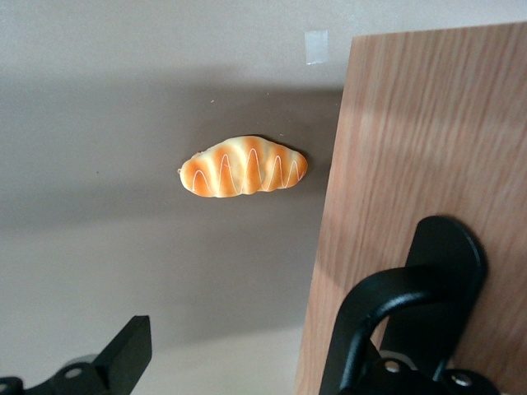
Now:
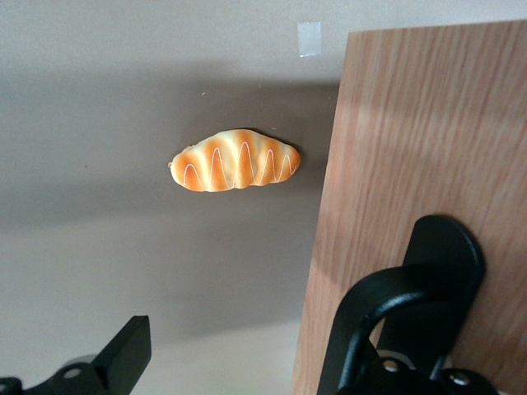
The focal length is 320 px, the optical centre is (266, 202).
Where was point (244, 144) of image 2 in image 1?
[252, 150]
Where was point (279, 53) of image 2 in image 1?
[287, 61]
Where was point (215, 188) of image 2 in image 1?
[223, 194]
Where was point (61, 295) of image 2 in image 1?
[72, 298]
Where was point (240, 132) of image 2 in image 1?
[248, 139]
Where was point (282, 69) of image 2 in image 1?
[289, 77]
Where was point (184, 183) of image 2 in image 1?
[193, 189]
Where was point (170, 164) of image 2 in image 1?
[179, 171]
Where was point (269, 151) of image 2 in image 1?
[277, 158]
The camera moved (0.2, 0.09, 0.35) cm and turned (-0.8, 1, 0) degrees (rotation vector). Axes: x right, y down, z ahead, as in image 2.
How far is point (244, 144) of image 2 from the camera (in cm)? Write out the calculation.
In image 1: (252, 150)
Lens distortion: small
With the camera's turn undone = (252, 150) rotated by (0.8, -1, 0) degrees = (246, 145)
Disparity in x = 246 - 244 = 2 px, too small to triangulate
Estimated depth ≈ 31.5 cm
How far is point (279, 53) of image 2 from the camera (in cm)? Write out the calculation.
In image 1: (287, 61)
Lens distortion: small
With the camera's turn undone = (287, 61) rotated by (0.8, -1, 0) degrees = (282, 56)
Disparity in x = 282 - 279 = 3 px, too small to triangulate
Estimated depth ≈ 31.8 cm
